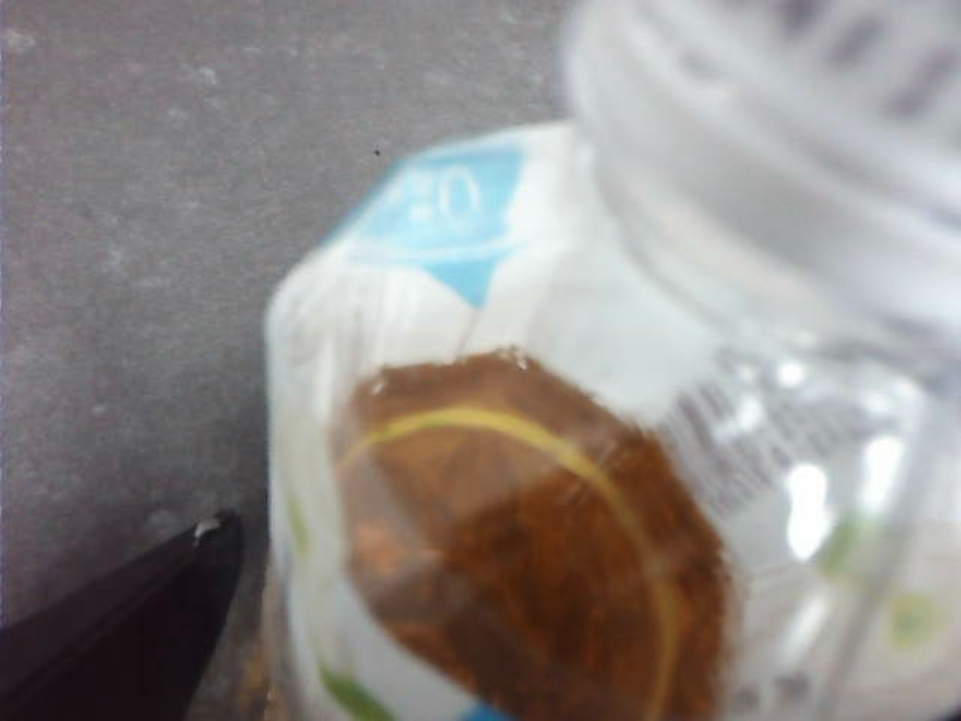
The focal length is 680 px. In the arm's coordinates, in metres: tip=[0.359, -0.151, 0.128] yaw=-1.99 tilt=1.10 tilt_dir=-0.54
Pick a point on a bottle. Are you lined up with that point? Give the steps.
Bottle: pixel (499, 389)
Spot straight below the gripper: (414, 702)
Error right in the image: about 0.020 m
Error up in the image: about 0.099 m
Image right, in the arm's axes = (cos(yaw), sin(yaw)) = (cos(-1.99), sin(-1.99)) = (-0.407, -0.913)
Image up, in the arm's axes = (-sin(yaw), cos(yaw)) = (0.913, -0.407)
Move = error right * image right + error up * image up = 0.020 * (-0.407, -0.913) + 0.099 * (0.913, -0.407) = (0.082, -0.059) m
Goal = tip + move = (0.359, -0.151) + (0.082, -0.059) = (0.441, -0.210) m
Distance to move = sqrt(0.082^2 + (-0.059)^2) = 0.101 m
Lined up (within 0.02 m)? 0.101 >= 0.02, so no
